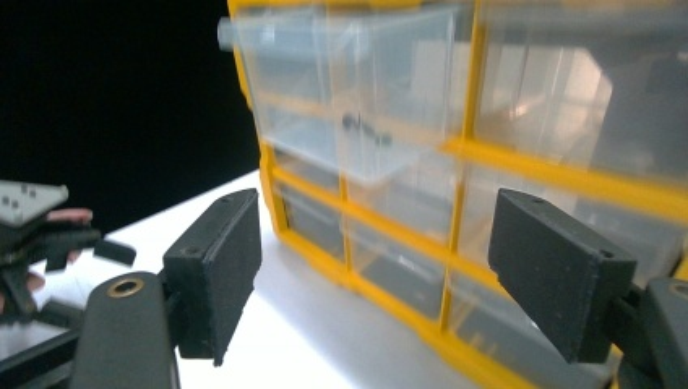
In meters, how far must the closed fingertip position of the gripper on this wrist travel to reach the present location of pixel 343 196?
0.241

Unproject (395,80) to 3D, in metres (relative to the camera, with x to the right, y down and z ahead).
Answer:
(0.025, -0.055, 0.171)

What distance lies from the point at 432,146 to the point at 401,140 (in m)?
0.032

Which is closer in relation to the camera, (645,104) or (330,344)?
(645,104)

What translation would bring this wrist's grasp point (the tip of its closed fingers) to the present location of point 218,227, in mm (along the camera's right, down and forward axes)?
(-38, 1, -32)

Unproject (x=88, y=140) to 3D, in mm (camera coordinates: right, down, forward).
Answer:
(-789, -167, 1083)

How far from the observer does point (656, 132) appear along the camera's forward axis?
166mm

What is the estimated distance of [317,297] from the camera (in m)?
0.408

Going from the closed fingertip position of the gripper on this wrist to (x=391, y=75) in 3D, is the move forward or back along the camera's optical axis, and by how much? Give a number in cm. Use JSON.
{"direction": "forward", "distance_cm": 5.6}

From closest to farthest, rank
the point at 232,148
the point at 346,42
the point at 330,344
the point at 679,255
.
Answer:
the point at 346,42 → the point at 679,255 → the point at 330,344 → the point at 232,148

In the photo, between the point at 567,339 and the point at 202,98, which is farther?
the point at 202,98

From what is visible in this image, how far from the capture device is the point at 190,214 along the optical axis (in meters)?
0.569

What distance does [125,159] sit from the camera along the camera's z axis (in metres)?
1.181

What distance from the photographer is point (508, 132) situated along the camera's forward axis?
0.212 m

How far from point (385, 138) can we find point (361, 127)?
0.052 ft

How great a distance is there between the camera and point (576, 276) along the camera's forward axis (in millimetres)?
75

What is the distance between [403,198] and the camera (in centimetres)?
29.9

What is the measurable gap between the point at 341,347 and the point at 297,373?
1.91 inches

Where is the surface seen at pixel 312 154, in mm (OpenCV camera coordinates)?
(-19, -25, 220)

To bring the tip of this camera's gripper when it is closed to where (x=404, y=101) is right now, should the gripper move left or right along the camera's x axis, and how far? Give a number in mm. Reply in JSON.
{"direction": "right", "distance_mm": 23}

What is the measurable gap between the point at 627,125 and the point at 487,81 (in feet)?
0.238

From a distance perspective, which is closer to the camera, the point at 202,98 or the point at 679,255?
the point at 679,255

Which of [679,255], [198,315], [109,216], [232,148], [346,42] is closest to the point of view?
[198,315]

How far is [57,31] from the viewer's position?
92.9 centimetres

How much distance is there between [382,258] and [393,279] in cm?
2.4

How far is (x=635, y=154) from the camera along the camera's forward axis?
17.5 cm

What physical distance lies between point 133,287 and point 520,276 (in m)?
0.091
